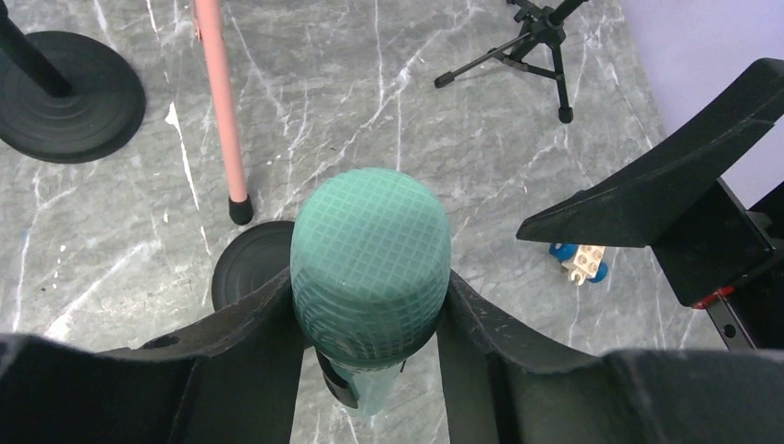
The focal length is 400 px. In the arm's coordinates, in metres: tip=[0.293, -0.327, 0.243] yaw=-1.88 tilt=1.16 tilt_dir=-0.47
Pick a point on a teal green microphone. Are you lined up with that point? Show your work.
Teal green microphone: at (371, 240)
Spot straight below the gripper: (374, 271)
Gap right in the image ≈ -0.016 m
Gap up in the image ≈ 0.000 m
Image right, in the arm's axes = (cos(yaw), sin(yaw)) = (cos(-1.88), sin(-1.88)) = (-0.304, -0.953)
Image up, in the arm's axes = (-sin(yaw), cos(yaw)) = (0.953, -0.304)
Move = gap right × image right + gap up × image up = -0.016 × (-0.304, -0.953) + 0.000 × (0.953, -0.304) = (0.005, 0.015) m
Goal = tip + move = (0.293, -0.327) + (0.005, 0.015) = (0.298, -0.312) m
Length of the move = √(0.005² + 0.015²) = 0.016 m
Lined up (within 0.02 m)? 0.016 < 0.02, so yes
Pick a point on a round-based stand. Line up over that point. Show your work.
Round-based stand: at (72, 129)
Spot straight below the gripper: (374, 271)
Gap right in the image ≈ -0.185 m
Gap up in the image ≈ 0.127 m
Image right, in the arm's axes = (cos(yaw), sin(yaw)) = (cos(-1.88), sin(-1.88)) = (-0.304, -0.953)
Image up, in the arm's axes = (-sin(yaw), cos(yaw)) = (0.953, -0.304)
Move = gap right × image right + gap up × image up = -0.185 × (-0.304, -0.953) + 0.127 × (0.953, -0.304) = (0.177, 0.138) m
Goal = tip + move = (0.293, -0.327) + (0.177, 0.138) = (0.470, -0.189) m
Length of the move = √(0.177² + 0.138²) = 0.224 m
Lined up already (within 0.02 m)? 0.224 ≥ 0.02, so no
